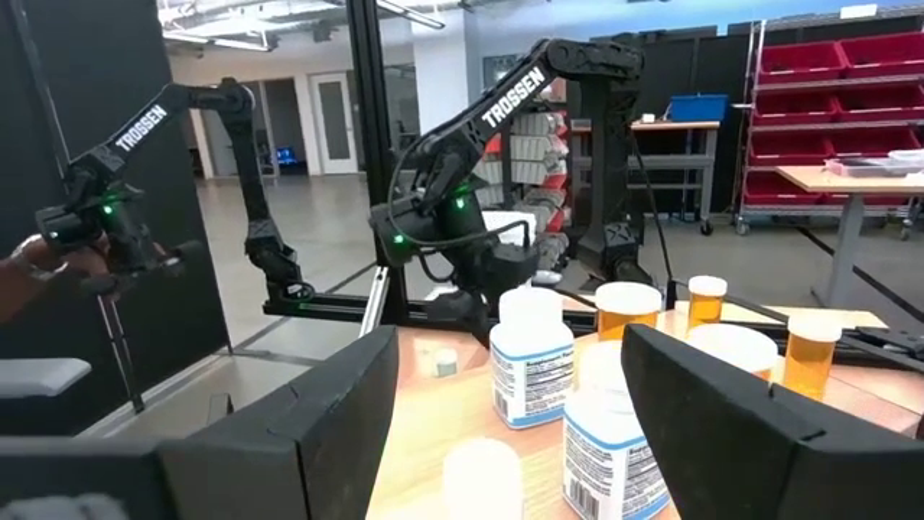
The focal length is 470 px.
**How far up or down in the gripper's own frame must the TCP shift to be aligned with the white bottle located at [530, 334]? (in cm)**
Move 8.4 centimeters down.

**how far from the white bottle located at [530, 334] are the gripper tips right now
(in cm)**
17.7 centimeters.

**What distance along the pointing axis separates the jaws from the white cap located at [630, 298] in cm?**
I'd say 20.3 centimeters.

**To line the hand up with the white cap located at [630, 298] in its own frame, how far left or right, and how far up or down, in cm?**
Go 10.7 centimeters right and 8.4 centimeters down.

